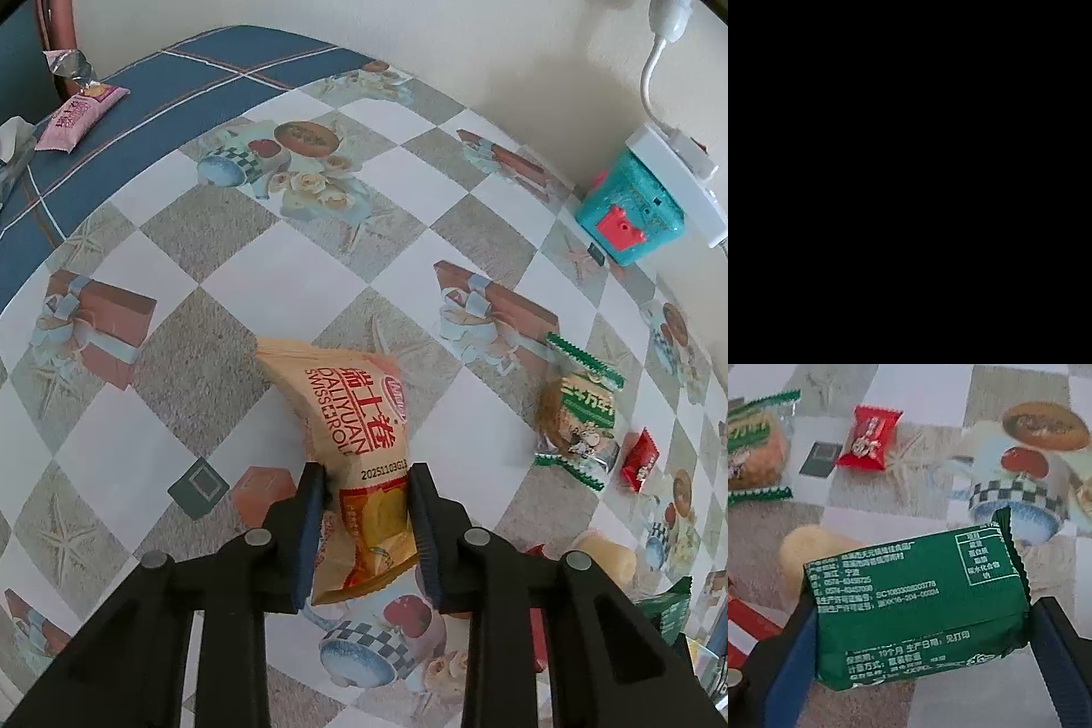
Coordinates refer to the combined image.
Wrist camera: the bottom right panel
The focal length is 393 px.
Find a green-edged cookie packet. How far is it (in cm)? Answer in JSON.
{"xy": [745, 446], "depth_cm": 20.9}
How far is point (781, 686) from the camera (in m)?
0.078
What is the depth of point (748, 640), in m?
0.143
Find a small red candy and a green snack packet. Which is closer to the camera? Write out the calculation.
Small red candy: pixel (867, 437), depth ≈ 21.0 cm
Green snack packet: pixel (918, 609), depth ≈ 10.9 cm
Compare the depths: 10.9 < 21.0
Closer to the camera: green snack packet
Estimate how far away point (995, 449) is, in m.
0.219
